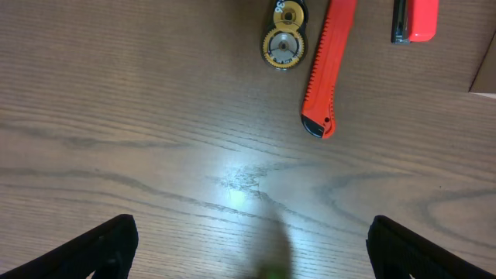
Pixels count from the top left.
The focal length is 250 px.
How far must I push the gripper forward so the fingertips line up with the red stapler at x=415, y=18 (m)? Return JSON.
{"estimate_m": 0.163}
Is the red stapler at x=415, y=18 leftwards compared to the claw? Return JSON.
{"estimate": false}
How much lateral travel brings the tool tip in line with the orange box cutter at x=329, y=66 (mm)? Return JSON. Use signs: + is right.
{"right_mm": 80}
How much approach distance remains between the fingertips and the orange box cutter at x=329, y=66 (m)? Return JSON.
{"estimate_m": 0.184}
